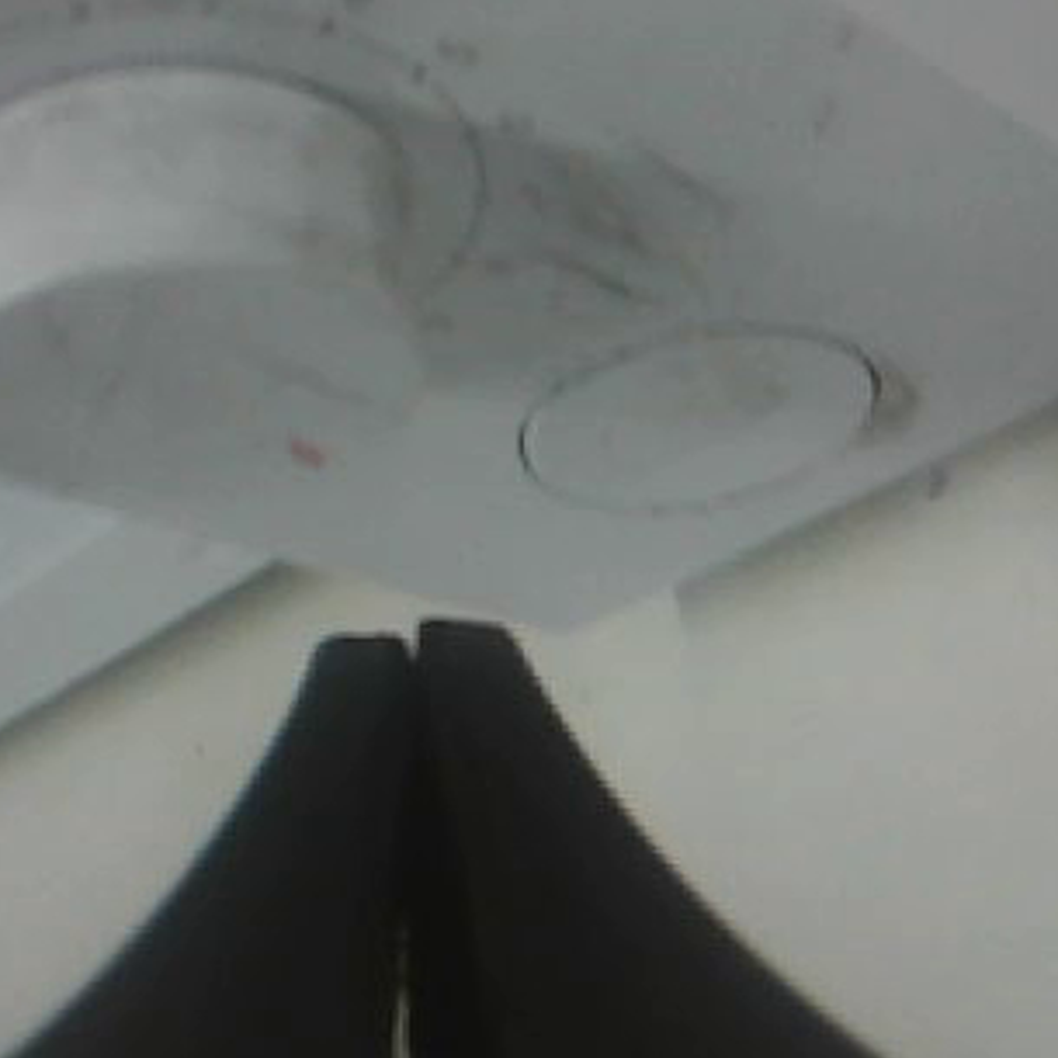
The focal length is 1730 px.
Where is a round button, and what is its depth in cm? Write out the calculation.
Pixel: (698, 417)
Opposite edges: (526, 459), (875, 382)
Size in pixels = sqrt((875 - 526)^2 + (459 - 382)^2) = 357 px
Physical size: about 3.5 cm
Distance = focal length * physical size / size in pixels = 1730 * 3.5 / 357 = 17.0 cm
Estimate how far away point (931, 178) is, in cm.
14.4
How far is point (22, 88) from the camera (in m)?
0.122
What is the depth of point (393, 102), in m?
0.127
